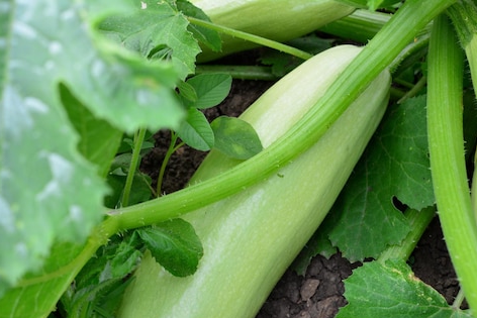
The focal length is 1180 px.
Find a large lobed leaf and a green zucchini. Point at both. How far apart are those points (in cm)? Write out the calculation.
Large lobed leaf: pixel (384, 183), depth ~ 75.9 cm
Green zucchini: pixel (247, 230), depth ~ 71.2 cm
Gap across the image ~ 9.3 cm
Depth gap = 75.9 - 71.2 = 4.7 cm
Distance = sqrt(gap across the image**2 + depth gap**2) = sqrt(9.3**2 + 4.7**2) = 10.4 cm
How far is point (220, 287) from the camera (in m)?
0.713
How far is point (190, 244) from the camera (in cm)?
66.8
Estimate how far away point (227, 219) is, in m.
0.710
